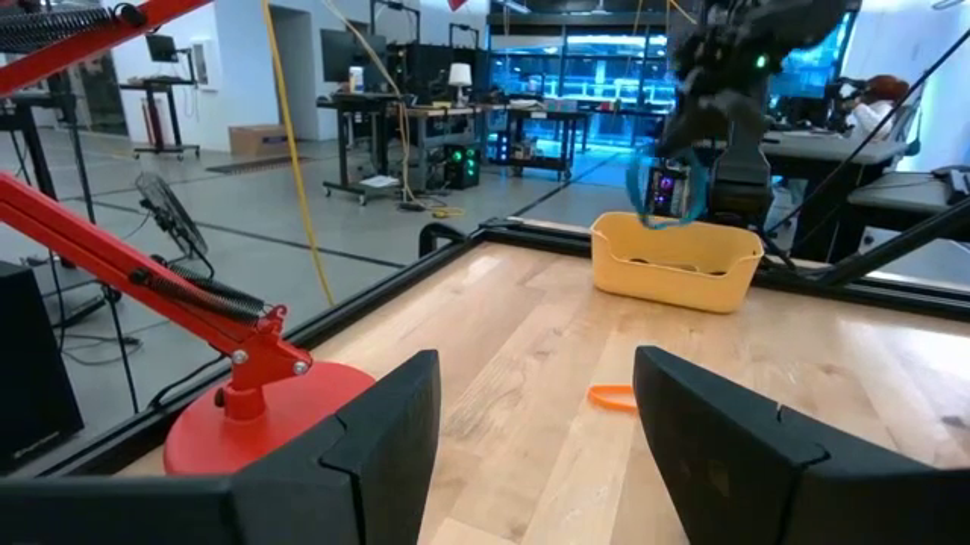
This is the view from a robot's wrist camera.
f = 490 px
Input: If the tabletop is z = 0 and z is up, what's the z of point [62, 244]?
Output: Relative to the tabletop, the height of point [62, 244] is 15.5 centimeters.
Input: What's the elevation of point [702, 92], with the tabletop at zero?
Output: Point [702, 92] is 24.5 centimeters above the tabletop.
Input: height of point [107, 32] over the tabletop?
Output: Measured up from the tabletop, point [107, 32] is at 26.1 centimeters.
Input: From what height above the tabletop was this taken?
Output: The lens's height over the tabletop is 24.6 centimeters.
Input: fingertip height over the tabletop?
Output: To bring its tips level with the tabletop, the hand must descend 18.8 centimeters.
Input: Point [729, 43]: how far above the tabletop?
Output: Point [729, 43] is 29.0 centimeters above the tabletop.
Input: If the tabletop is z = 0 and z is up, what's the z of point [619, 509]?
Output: Point [619, 509] is 0.0 centimeters above the tabletop.
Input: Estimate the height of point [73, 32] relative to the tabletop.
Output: Measured up from the tabletop, point [73, 32] is at 26.0 centimeters.
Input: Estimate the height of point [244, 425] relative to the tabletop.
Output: Measured up from the tabletop, point [244, 425] is at 3.0 centimeters.
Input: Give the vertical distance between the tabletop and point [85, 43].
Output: Measured up from the tabletop, point [85, 43] is at 25.5 centimeters.
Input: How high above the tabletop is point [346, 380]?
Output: Relative to the tabletop, the height of point [346, 380] is 2.7 centimeters.
